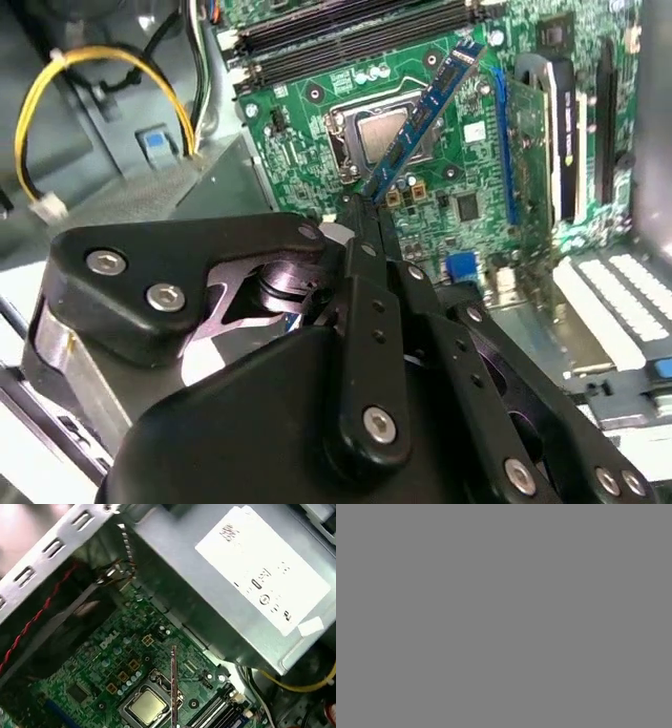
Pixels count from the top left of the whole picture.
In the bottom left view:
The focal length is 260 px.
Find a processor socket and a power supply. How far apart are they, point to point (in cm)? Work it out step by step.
Processor socket: pixel (148, 708), depth ≈ 29.3 cm
Power supply: pixel (248, 579), depth ≈ 15.9 cm
Difference in the image plane ≈ 13.2 cm
Depth difference = 29.3 - 15.9 = 13.4 cm
Total distance = √(difference in the image plane² + depth difference²) = √(13.2² + 13.4²) = 18.8 cm
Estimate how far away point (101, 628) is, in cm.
29.8
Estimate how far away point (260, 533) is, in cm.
15.9
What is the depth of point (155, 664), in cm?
30.0
